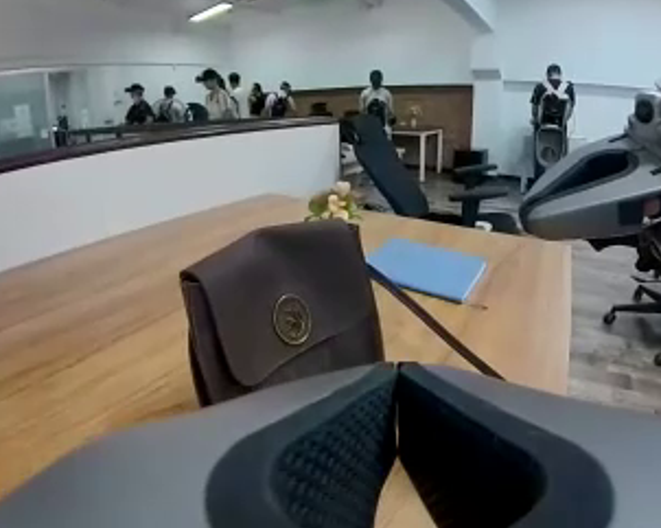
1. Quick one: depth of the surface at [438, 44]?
392.6 centimeters
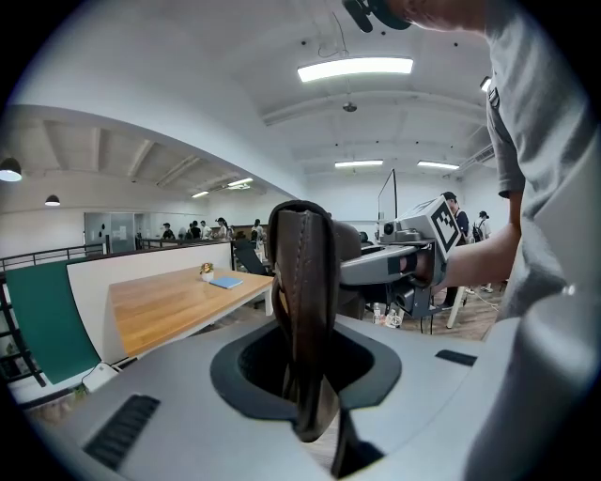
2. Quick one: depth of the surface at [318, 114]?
231.5 centimeters
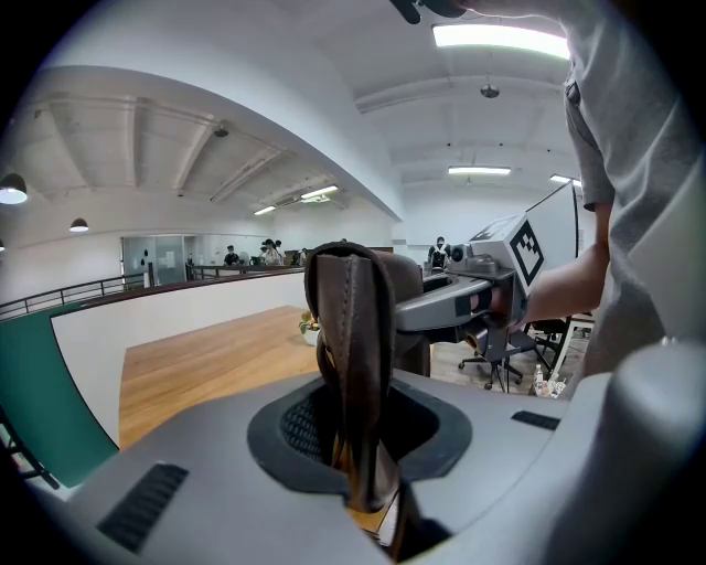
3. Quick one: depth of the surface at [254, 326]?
79.1 centimeters
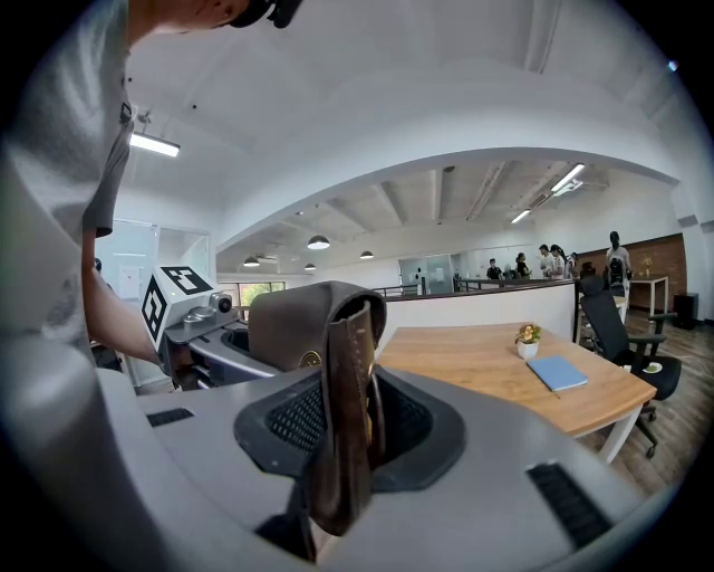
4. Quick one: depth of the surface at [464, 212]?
540.9 centimeters
